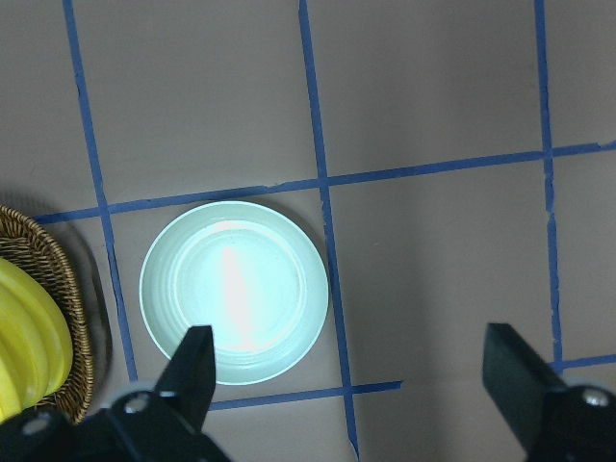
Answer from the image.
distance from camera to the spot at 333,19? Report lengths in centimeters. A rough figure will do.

approx. 46 centimeters

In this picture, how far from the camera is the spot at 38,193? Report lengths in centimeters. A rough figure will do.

approx. 48 centimeters

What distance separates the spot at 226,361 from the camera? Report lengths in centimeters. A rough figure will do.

approx. 50 centimeters

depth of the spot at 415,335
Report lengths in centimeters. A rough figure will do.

approx. 50 centimeters

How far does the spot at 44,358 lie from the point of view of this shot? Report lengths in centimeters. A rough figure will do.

approx. 44 centimeters

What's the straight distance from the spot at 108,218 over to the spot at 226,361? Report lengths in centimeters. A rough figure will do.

approx. 20 centimeters

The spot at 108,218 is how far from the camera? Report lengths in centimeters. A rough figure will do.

approx. 49 centimeters

